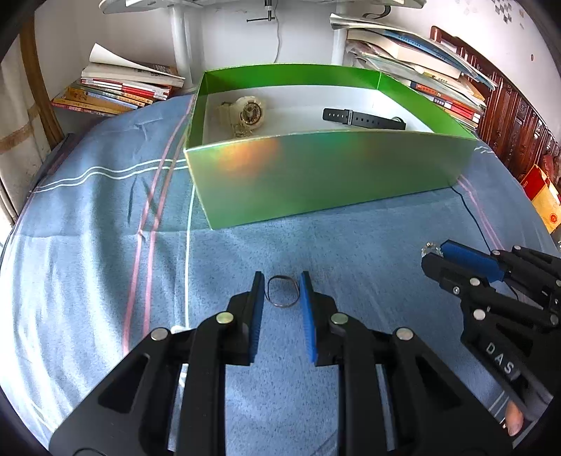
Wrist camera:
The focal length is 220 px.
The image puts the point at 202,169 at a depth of 0.112 m.
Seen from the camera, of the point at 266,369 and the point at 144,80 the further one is the point at 144,80.
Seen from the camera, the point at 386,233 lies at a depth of 0.161 m.
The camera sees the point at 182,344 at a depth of 0.066 m.
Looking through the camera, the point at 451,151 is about 0.147 m away.
